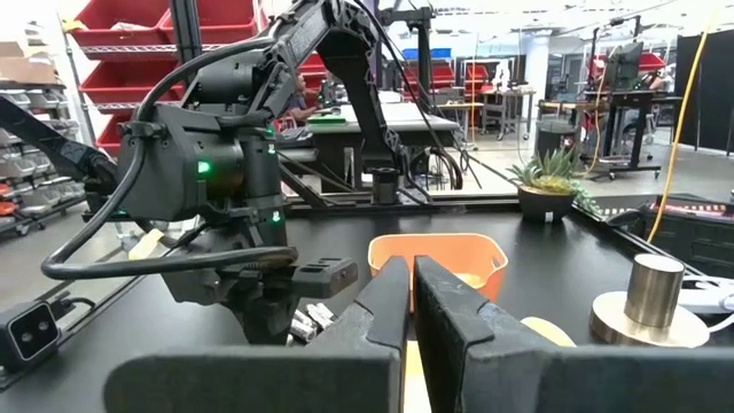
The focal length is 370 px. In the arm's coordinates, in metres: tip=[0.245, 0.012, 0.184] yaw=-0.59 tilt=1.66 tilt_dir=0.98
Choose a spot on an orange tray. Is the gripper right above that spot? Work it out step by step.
Orange tray: at (467, 252)
Going straight down, the gripper lands: below the picture
Error right in the picture ≈ 0.120 m
Error up in the picture ≈ 0.383 m
Picture right, in the arm's axes = (cos(yaw), sin(yaw)) = (cos(-0.59), sin(-0.59)) = (0.831, -0.556)
Picture up, in the arm's axes = (-sin(yaw), cos(yaw)) = (0.556, 0.831)
Move = error right · picture right + error up · picture up = 0.120 · (0.831, -0.556) + 0.383 · (0.556, 0.831) = (0.313, 0.252) m
New position = tip + move = (0.245, 0.012) + (0.313, 0.252) = (0.558, 0.264) m
Distance to move = √(0.313² + 0.252²) = 0.402 m
Lined up (within 0.02 m)? 0.402 ≥ 0.02, so no
